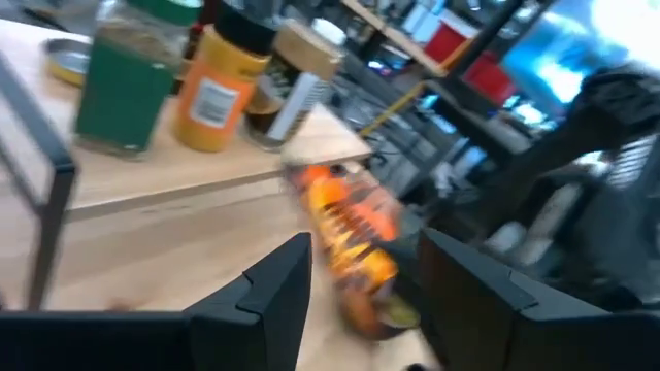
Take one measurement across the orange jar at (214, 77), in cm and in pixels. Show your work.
Actual size ≈ 4.6 cm
Edges: (191, 66), (251, 95)
Size in the image = √((251 − 191)² + (95 − 66)²) = 67 px
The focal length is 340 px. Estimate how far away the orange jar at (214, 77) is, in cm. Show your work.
Distance = focal length × actual size ÷ size in the image = 340 × 4.6 ÷ 67 = 23.3 cm
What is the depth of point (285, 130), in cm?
31.8
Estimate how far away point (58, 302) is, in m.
0.27
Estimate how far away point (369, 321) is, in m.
0.39
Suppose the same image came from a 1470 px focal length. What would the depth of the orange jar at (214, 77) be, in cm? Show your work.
Distance = focal length × actual size ÷ size in the image = 1470 × 4.6 ÷ 67 = 100.9 cm
